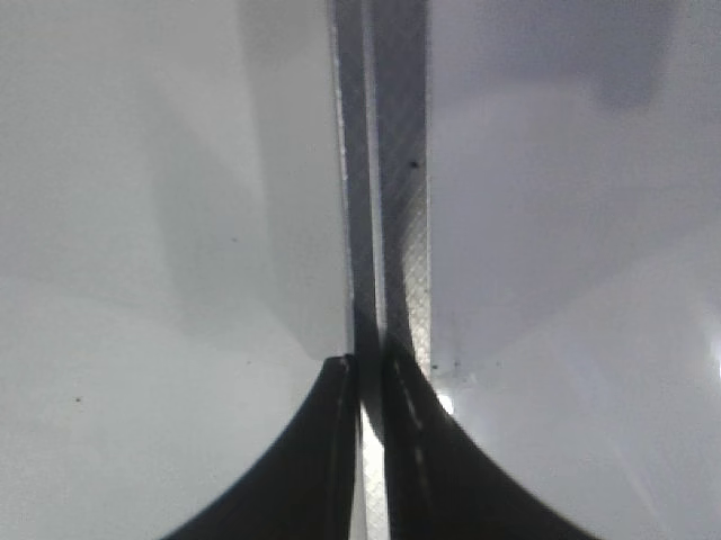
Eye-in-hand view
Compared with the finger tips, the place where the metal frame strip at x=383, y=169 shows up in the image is higher.
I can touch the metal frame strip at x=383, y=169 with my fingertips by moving 0.2 cm right, 4.7 cm up and 1.3 cm forward.
